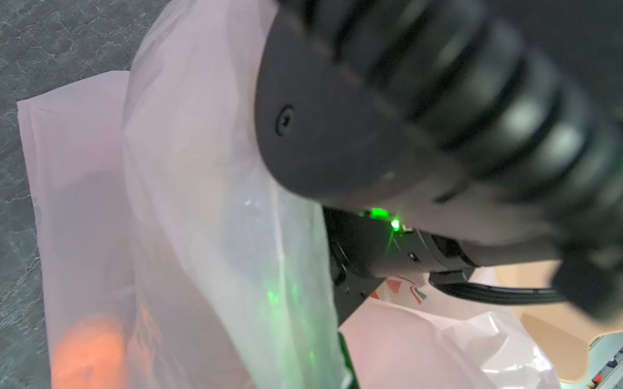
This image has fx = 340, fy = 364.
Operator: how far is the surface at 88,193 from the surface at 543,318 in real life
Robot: 41.2 cm.
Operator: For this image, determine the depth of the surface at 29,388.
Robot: 27.5 cm.
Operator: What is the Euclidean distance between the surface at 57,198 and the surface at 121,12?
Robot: 17.2 cm.
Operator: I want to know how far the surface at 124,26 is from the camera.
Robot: 31.2 cm.
